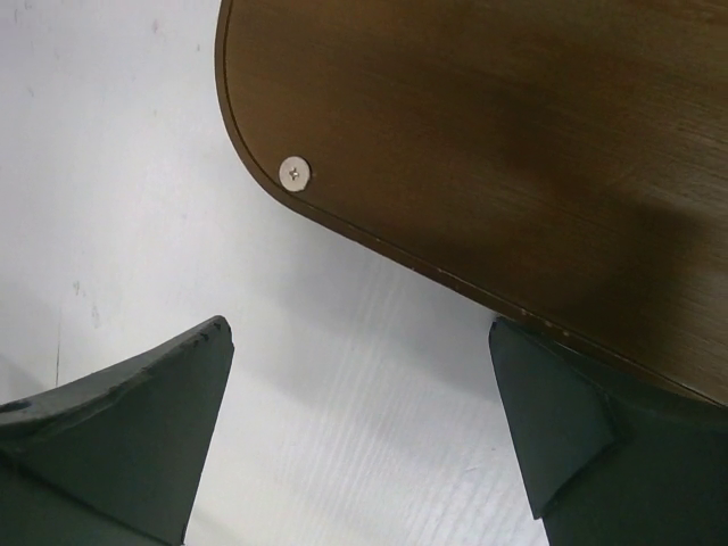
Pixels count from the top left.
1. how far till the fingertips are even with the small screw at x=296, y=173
It's 4.6cm.
